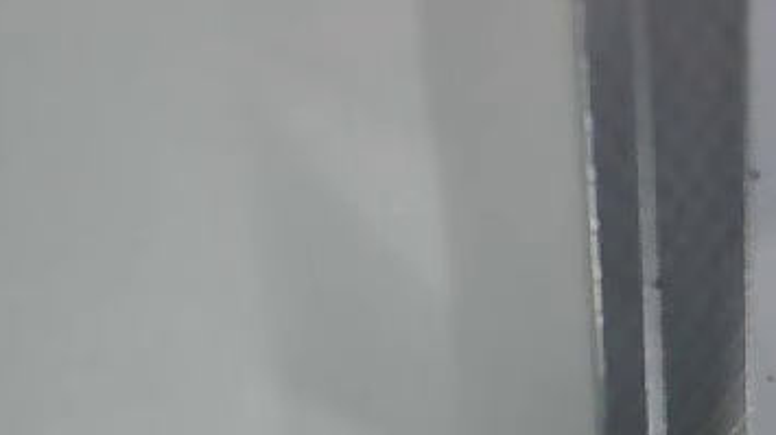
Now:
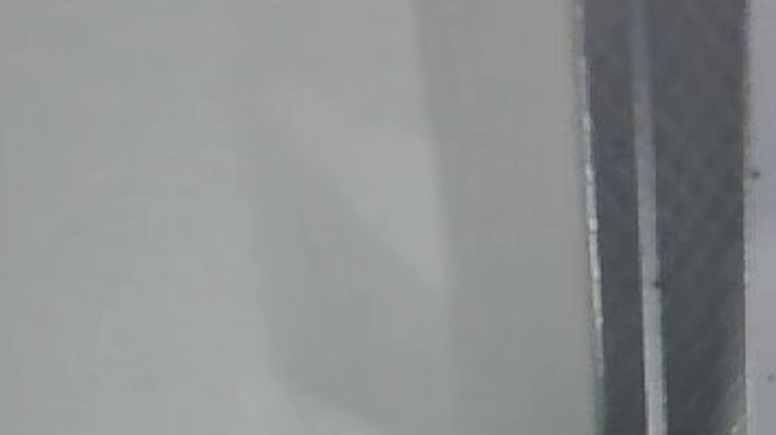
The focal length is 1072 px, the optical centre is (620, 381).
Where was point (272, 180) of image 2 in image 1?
[276, 186]
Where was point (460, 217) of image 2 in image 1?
[462, 223]
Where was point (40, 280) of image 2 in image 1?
[47, 287]
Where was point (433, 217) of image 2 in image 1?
[436, 223]
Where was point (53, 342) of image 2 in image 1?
[59, 347]
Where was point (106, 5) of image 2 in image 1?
[113, 14]
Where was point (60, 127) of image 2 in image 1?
[67, 135]
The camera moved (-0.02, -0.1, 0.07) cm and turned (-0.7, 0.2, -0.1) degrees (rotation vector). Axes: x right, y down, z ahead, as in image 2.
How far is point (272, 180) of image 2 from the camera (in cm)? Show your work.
In image 1: (276, 186)
Lens distortion: small
With the camera's turn undone = (276, 186) rotated by (0.7, -0.2, 0.1) degrees = (271, 172)
Shift in y = 172 - 180 = -8 px, too small to triangulate
Depth: about 12.8 cm
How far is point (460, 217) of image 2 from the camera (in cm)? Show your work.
In image 1: (462, 223)
Lens distortion: small
With the camera's turn undone = (462, 223) rotated by (0.7, -0.2, 0.1) degrees = (458, 209)
Shift in y = 209 - 217 = -8 px, too small to triangulate
Depth: about 13.1 cm
